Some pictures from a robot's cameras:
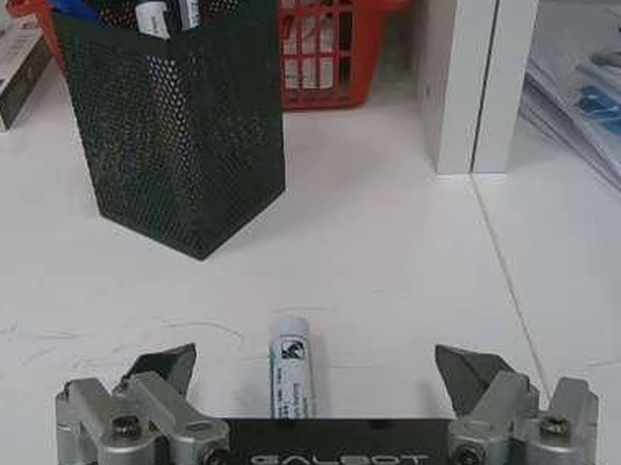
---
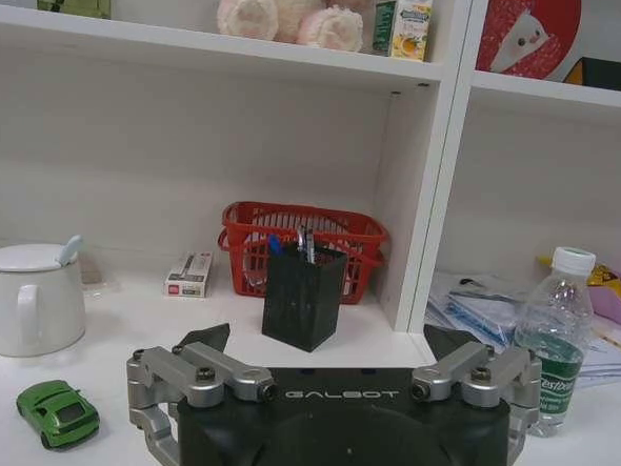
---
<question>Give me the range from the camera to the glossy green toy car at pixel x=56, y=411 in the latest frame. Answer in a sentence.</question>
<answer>The camera is 31 centimeters from the glossy green toy car at pixel x=56, y=411 in the latest frame.</answer>
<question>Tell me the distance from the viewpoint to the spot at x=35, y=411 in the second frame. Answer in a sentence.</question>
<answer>It's 31 centimeters away.</answer>
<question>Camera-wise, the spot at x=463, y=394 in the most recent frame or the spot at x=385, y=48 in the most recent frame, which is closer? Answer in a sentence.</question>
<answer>The closer one is the spot at x=463, y=394 in the most recent frame.</answer>
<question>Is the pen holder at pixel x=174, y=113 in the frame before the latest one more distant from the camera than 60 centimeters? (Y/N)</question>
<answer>N</answer>
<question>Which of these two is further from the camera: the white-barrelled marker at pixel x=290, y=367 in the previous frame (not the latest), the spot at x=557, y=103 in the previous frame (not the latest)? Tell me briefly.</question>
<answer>the spot at x=557, y=103 in the previous frame (not the latest)</answer>
